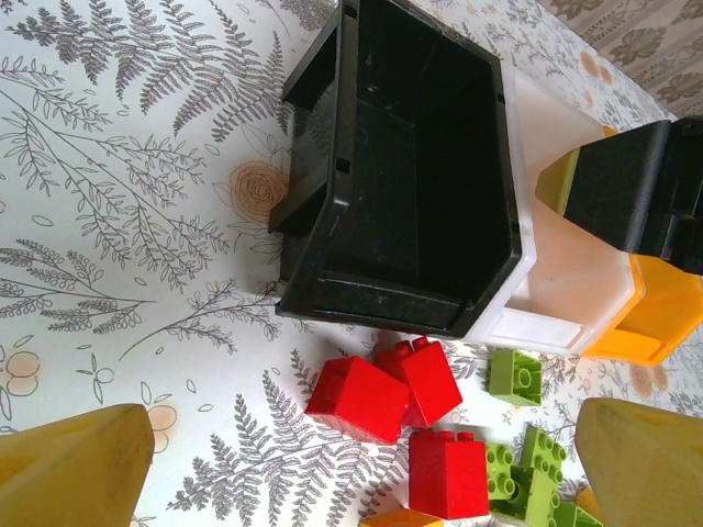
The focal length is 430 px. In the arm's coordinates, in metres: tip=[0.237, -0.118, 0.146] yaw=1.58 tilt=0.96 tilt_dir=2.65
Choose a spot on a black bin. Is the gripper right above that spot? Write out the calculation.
Black bin: at (397, 216)
Spot straight below the gripper: (204, 421)
Offset right in the image ~ 0.115 m
Offset up in the image ~ 0.132 m
Image right, in the arm's axes = (cos(yaw), sin(yaw)) = (cos(1.58), sin(1.58)) = (-0.009, 1.000)
Image up, in the arm's axes = (-sin(yaw), cos(yaw)) = (-1.000, -0.009)
Move = offset right * image right + offset up * image up = 0.115 * (-0.009, 1.000) + 0.132 * (-1.000, -0.009) = (-0.133, 0.114) m
New position = tip + move = (0.237, -0.118) + (-0.133, 0.114) = (0.104, -0.004) m
Distance to move = sqrt((-0.133)**2 + 0.114**2) = 0.175 m
Lined up (within 0.02 m)? 0.175 >= 0.02, so no
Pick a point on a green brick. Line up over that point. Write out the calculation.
Green brick: at (516, 372)
Spot straight below the gripper: (204, 421)
Offset right in the image ~ 0.202 m
Offset up in the image ~ 0.029 m
Image right, in the arm's axes = (cos(yaw), sin(yaw)) = (cos(1.58), sin(1.58)) = (-0.009, 1.000)
Image up, in the arm's axes = (-sin(yaw), cos(yaw)) = (-1.000, -0.009)
Move = offset right * image right + offset up * image up = 0.202 * (-0.009, 1.000) + 0.029 * (-1.000, -0.009) = (-0.031, 0.202) m
New position = tip + move = (0.237, -0.118) + (-0.031, 0.202) = (0.206, 0.084) m
Distance to move = sqrt((-0.031)**2 + 0.202**2) = 0.204 m
Lined up before the move (within 0.02 m)? 0.204 >= 0.02, so no
